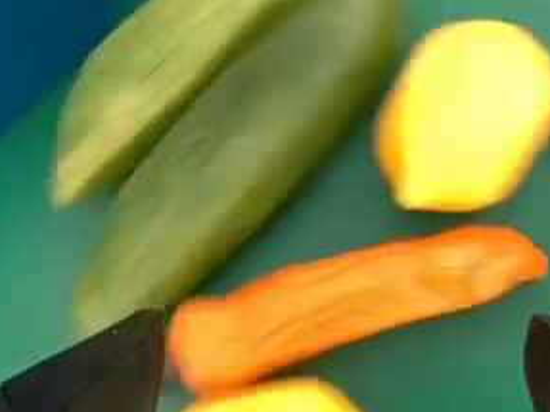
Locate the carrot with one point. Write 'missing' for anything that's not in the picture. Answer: x=345, y=307
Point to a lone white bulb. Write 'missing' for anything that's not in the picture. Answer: missing
